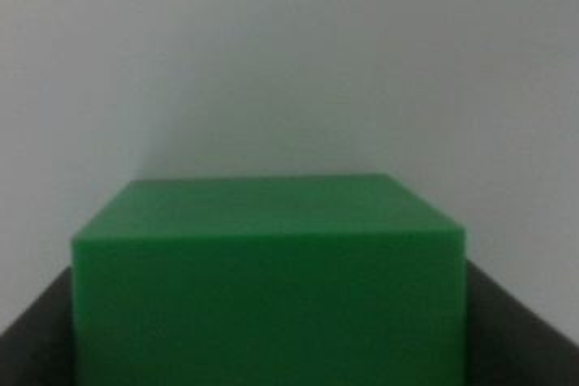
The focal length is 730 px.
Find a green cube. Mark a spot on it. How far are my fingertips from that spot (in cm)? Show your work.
Where the fingertips would meet: at (270, 328), depth ≈ 11.9 cm
Green cube: at (270, 289), depth ≈ 9.9 cm
Forward = object depth - fingertip depth = 9.9 - 11.9 = -2.0 cm
Right of the fingertips ≈ -0.1 cm
Down from the fingertips ≈ -1.1 cm
Total distance = sqrt(forward^2 + right^2 + down^2) = sqrt((-2.0)^2 + (-0.1)^2 + (-1.1)^2) = 2.3 cm
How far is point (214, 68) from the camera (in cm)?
15.0
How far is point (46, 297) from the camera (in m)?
0.107
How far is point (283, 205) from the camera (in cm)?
12.1
